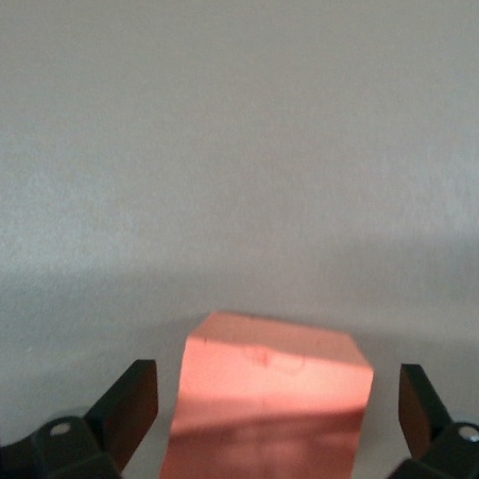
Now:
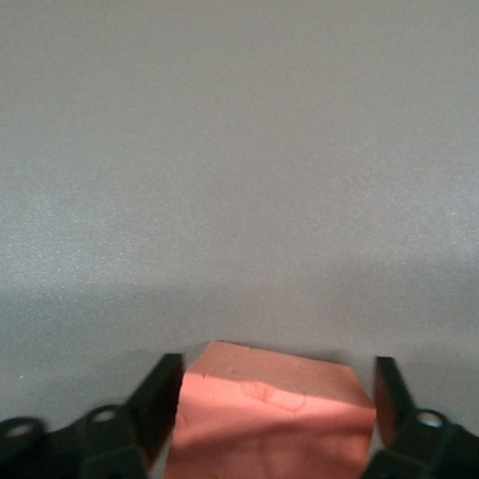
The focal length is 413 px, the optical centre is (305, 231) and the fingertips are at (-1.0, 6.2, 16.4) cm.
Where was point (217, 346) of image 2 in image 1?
[218, 315]
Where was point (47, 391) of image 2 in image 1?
[55, 363]
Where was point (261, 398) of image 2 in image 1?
[261, 361]
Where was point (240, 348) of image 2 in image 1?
[241, 317]
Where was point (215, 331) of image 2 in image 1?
[216, 302]
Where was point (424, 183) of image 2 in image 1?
[420, 153]
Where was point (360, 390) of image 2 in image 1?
[358, 354]
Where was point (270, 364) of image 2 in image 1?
[270, 331]
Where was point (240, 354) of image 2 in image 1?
[241, 322]
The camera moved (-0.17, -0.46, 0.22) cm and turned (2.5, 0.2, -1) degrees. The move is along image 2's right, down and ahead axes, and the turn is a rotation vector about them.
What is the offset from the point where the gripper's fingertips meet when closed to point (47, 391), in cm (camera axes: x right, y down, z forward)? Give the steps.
Same point in image 1: (55, 363)
Lens distortion: small
With the camera's turn undone = (55, 363) rotated by (-2.5, -0.2, 1) degrees = (47, 379)
Shift in y = 379 - 391 = -12 px
Pixels from centre = 379 - 231 = 148 px
Depth = (focal length · move down - pixels from centre · move ahead) / shift = (413 · (-0.46) - 148 · 0.22) / (-12) = (-189.98 - 32.56) / (-12) = -222.54 / (-12) = 18.5 cm
Right of the camera ≈ -11.7 cm
Down from the camera ≈ 7.3 cm
Offset = (right, down, depth) - fingertips = (-11.7, 7.3, 18.5) - (-1.0, 6.2, 16.4) = (-10.7, 1.1, 2.1) cm
Between the fingers? no
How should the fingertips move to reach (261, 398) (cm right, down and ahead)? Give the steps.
Same point in image 1: (261, 361)
Lens distortion: small
With the camera's turn undone = (261, 361) rotated by (-2.5, -0.2, 1) degrees = (256, 380)
Shift in y = 380 - 398 = -18 px
Pixels from centre = 380 - 231 = 149 px
Depth = (focal length · move down - pixels from centre · move ahead) / shift = (413 · (-0.46) - 149 · 0.22) / (-18) = (-189.98 - 32.78) / (-18) = -222.76 / (-18) = 12.4 cm
Right of the camera = (x - centre x) · depth / focal length = (261 - 305) · 12.4 / 413 = -1.3 cm
Down from the camera = (y - centre y) · depth / focal length = (398 - 231) · 12.4 / 413 = 5.0 cm
Offset = (right, down, depth) - fingertips = (-1.3, 5.0, 12.4) - (-1.0, 6.2, 16.4) = (-0.3, -1.2, -4.0) cm
Between the fingers? maybe
